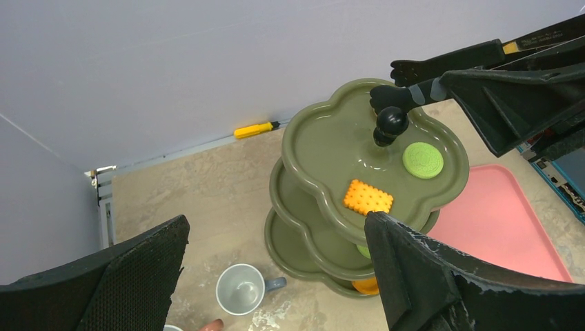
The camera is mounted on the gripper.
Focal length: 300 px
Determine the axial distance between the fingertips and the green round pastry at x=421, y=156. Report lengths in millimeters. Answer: 149
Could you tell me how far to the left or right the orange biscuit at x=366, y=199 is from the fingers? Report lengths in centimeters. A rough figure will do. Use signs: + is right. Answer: +8
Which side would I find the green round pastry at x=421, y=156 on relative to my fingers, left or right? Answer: right
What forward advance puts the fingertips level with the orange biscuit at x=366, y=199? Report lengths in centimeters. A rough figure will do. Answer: 10
